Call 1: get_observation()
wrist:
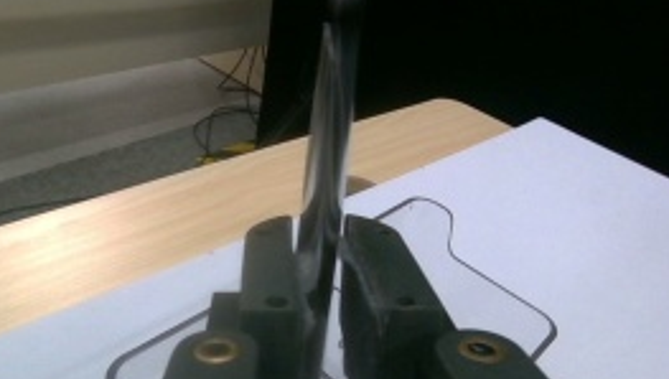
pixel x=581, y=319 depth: 32.2 centimeters.
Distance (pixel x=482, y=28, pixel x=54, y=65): 97.8 centimeters.
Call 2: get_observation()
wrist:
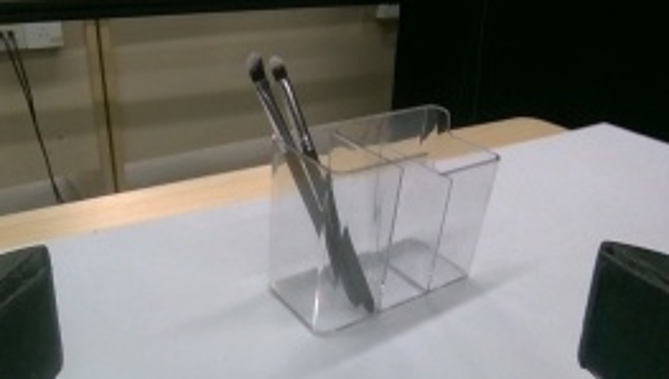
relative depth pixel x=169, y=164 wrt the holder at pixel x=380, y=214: 149.5 centimeters.
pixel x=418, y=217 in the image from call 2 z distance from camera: 31.1 centimeters.
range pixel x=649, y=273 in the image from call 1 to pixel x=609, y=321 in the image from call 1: 7.3 centimeters.
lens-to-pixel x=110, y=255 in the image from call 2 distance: 35.6 centimeters.
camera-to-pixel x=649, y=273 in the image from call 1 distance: 37.8 centimeters.
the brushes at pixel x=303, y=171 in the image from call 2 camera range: 28.1 centimeters.
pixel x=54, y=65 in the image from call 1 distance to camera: 129.4 centimeters.
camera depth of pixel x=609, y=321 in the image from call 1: 32.6 centimeters.
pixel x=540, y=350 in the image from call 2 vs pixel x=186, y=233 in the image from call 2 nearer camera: Pixel x=540, y=350 in the image from call 2.
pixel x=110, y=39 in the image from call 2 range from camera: 135.3 centimeters.
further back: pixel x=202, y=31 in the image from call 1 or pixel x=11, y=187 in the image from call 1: Pixel x=202, y=31 in the image from call 1.
